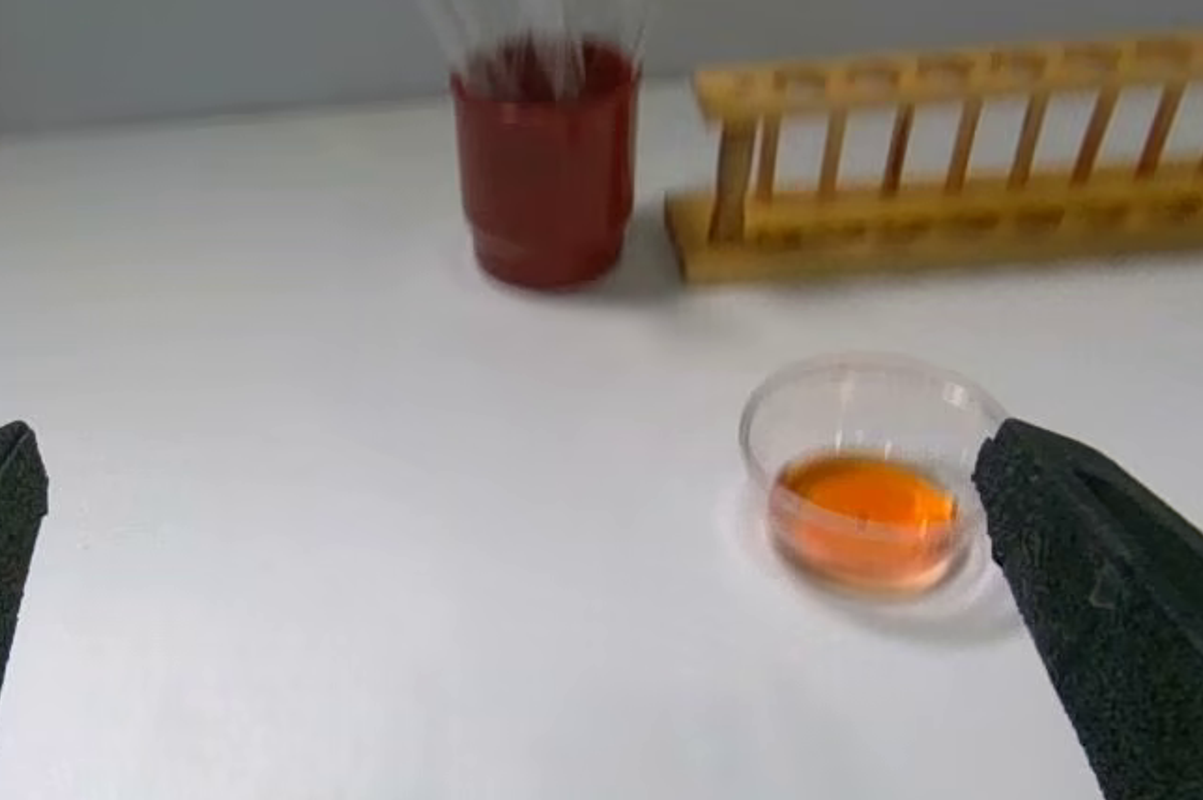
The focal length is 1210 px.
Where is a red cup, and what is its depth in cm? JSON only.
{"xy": [549, 146], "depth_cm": 49.4}
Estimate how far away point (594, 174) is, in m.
0.51
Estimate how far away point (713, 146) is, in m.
0.61
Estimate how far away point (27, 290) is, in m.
0.58
